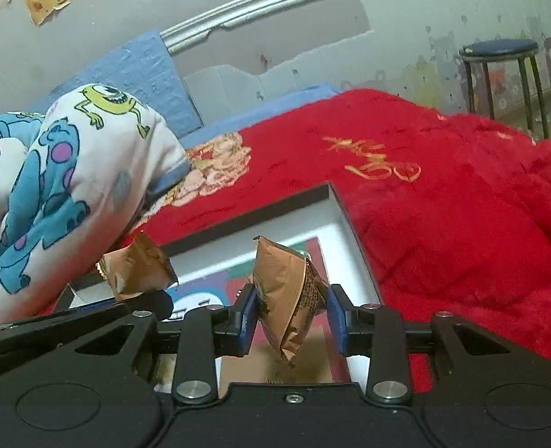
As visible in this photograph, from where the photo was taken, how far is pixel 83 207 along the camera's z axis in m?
0.41

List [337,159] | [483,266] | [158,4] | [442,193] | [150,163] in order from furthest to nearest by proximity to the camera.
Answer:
[158,4]
[150,163]
[337,159]
[442,193]
[483,266]

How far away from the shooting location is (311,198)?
284mm

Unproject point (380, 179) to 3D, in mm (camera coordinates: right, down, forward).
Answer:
(104, -44, 318)

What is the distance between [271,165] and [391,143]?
6.74 inches

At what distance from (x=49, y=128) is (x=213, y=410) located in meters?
0.54

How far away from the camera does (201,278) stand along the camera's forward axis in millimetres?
299

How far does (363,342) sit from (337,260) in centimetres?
15.5

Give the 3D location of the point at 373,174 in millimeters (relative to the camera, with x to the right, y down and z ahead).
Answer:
(100, -51, 330)

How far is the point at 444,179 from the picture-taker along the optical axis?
0.28 m

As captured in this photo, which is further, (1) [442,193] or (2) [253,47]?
(2) [253,47]

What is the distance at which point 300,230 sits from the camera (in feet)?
0.94

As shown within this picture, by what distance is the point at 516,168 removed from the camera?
0.791 ft

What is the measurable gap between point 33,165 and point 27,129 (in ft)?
0.75

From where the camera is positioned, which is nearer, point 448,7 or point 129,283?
point 129,283

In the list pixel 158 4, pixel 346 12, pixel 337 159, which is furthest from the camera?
pixel 346 12

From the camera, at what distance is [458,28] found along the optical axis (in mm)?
1087

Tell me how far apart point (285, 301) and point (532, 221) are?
18.3 centimetres

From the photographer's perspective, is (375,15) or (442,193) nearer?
(442,193)

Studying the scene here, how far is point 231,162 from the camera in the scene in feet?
1.84

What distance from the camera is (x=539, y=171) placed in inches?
8.74

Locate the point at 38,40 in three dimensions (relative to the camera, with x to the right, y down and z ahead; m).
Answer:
(-0.904, -0.671, 0.873)

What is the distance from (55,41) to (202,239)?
1170mm
